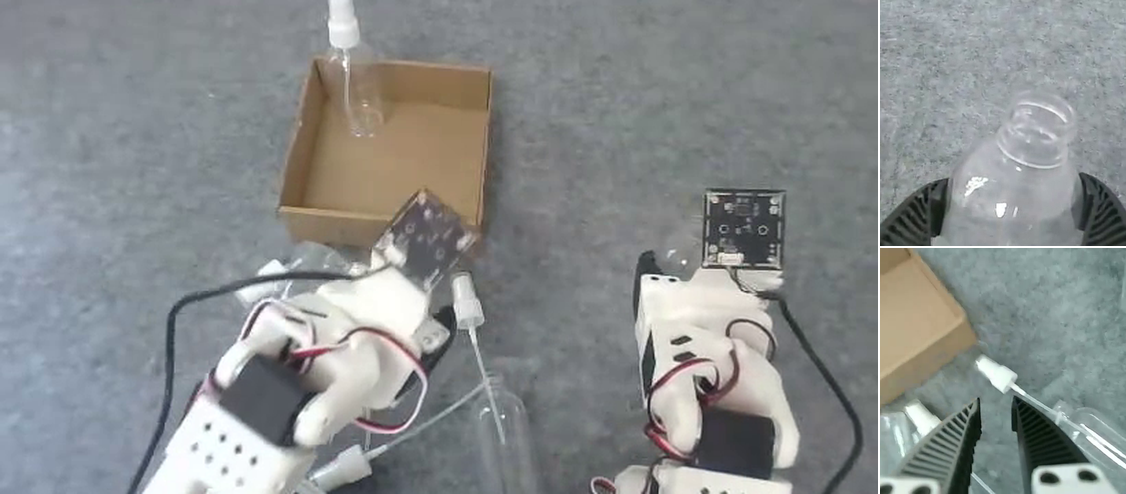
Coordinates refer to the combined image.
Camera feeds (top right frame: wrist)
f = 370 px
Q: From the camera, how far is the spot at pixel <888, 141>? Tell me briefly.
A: The distance from the camera to the spot at pixel <888, 141> is 27.9 cm.
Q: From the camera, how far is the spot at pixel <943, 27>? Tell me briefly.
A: The distance from the camera to the spot at pixel <943, 27> is 35.1 cm.
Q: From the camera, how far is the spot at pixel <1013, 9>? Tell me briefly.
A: The distance from the camera to the spot at pixel <1013, 9> is 37.2 cm.
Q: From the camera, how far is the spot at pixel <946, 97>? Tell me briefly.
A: The distance from the camera to the spot at pixel <946, 97> is 30.6 cm.
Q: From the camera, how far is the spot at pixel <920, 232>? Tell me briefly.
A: The distance from the camera to the spot at pixel <920, 232> is 10.4 cm.
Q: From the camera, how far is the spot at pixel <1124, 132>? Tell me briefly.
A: The distance from the camera to the spot at pixel <1124, 132> is 29.6 cm.
